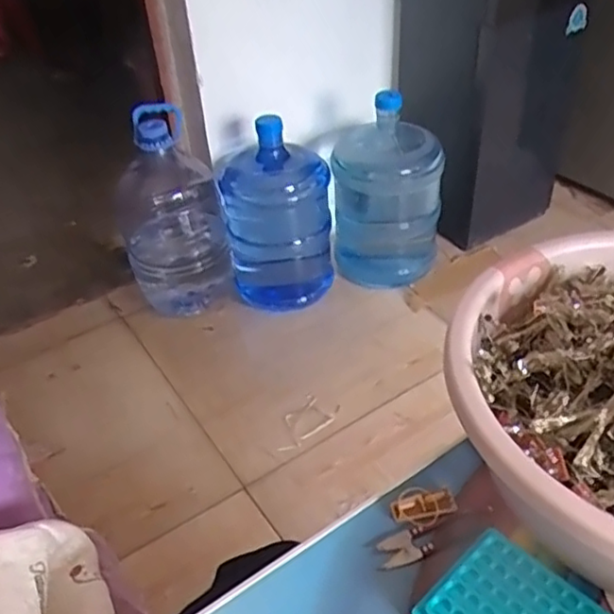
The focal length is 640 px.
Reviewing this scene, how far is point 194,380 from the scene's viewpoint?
137.0 centimetres

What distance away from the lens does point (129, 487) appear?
1.158m

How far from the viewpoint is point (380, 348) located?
137.6 centimetres

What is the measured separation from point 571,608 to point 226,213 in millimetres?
1197

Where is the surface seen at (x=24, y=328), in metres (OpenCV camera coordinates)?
(-0.687, 0.052, 1.561)

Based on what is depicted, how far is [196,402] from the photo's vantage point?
1316 mm

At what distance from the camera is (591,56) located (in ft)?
5.060

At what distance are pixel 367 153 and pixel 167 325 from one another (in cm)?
62.8

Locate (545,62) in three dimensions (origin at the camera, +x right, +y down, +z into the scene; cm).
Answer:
(57.6, -58.9, 156.4)

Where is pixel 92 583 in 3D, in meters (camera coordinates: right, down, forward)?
(-0.186, 0.239, 0.555)

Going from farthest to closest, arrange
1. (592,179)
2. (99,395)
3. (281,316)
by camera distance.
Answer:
1. (592,179)
2. (281,316)
3. (99,395)

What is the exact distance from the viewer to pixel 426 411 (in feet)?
4.126

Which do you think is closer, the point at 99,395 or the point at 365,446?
the point at 365,446

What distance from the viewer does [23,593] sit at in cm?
50.3

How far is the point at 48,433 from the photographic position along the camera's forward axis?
1.297m

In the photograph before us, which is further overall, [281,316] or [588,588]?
[281,316]

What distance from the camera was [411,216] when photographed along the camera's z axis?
1544 mm

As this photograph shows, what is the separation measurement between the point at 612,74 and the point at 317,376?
1024 millimetres

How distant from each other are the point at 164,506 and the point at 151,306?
21.94 inches

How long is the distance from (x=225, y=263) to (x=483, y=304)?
1.062 m

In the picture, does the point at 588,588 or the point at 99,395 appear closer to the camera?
the point at 588,588

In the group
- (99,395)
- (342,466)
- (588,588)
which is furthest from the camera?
(99,395)

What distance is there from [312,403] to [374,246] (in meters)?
0.495
